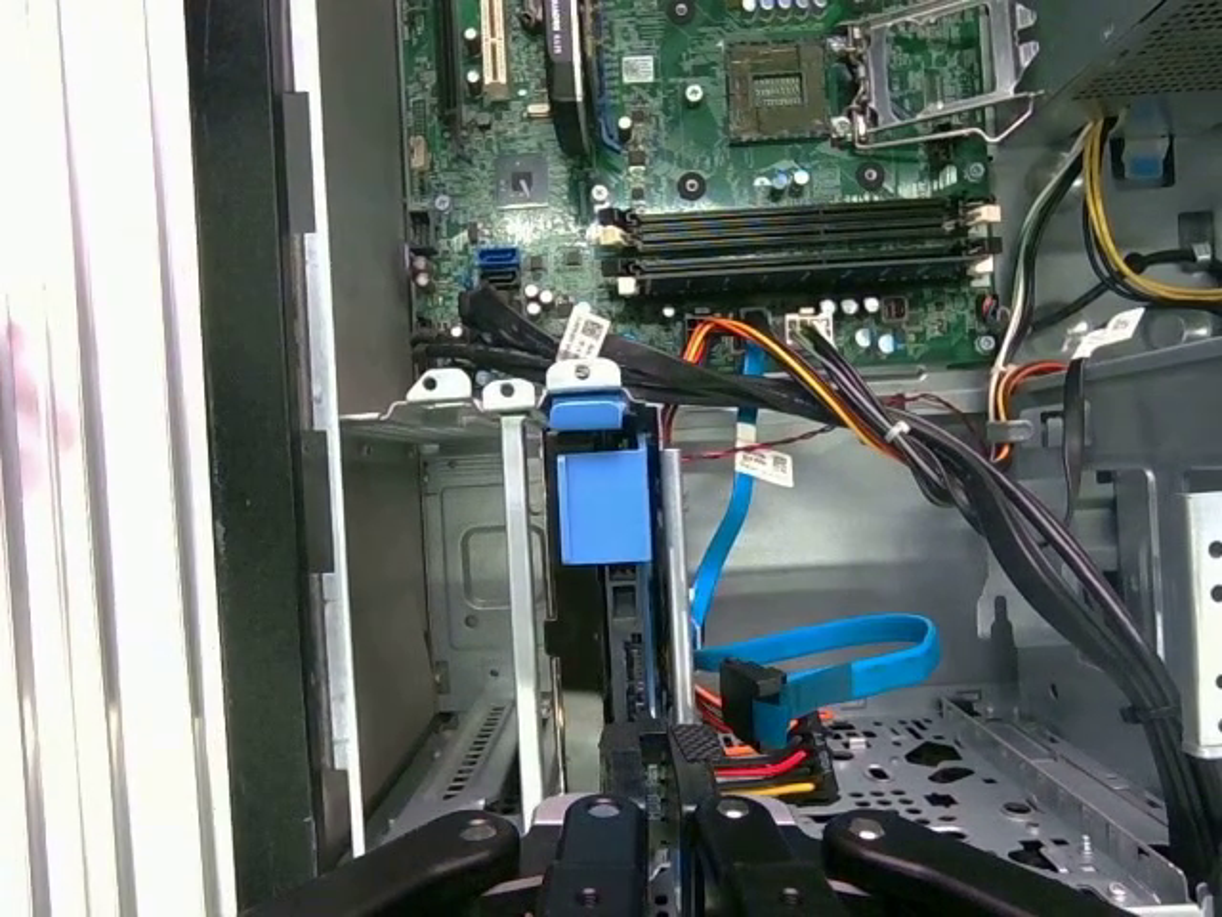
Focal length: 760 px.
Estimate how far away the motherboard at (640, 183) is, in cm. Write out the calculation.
Real size ≈ 24.7 cm
Edge pixels: (407, 183), (990, 183)
Size in pixels = 990 - 407 = 583 px
Depth = focal length · real size / size in pixels = 760 · 24.7 / 583 = 32.2 cm
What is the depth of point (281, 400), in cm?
16.5
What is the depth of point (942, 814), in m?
0.239
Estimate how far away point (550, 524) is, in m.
0.182
